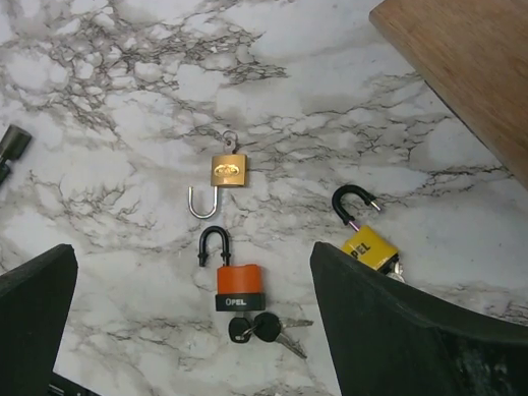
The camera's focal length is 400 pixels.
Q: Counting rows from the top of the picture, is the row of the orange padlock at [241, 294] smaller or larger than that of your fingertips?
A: larger
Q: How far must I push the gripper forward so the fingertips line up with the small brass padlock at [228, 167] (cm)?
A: ~20.3 cm
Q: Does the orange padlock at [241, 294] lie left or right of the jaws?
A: right
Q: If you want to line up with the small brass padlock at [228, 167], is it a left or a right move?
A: right
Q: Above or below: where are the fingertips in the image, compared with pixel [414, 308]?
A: above
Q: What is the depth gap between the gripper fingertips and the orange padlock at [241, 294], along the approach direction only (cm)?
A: ~8.9 cm
